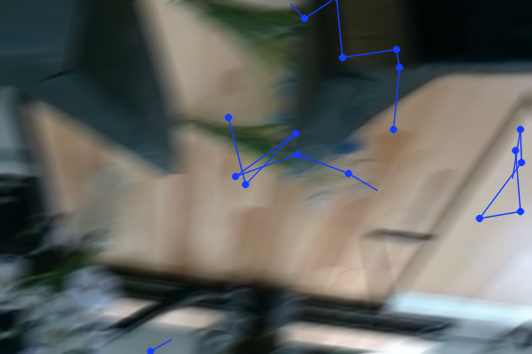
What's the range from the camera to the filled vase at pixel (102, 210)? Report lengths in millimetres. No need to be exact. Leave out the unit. 534
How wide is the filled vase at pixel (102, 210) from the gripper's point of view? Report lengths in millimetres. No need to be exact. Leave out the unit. 57
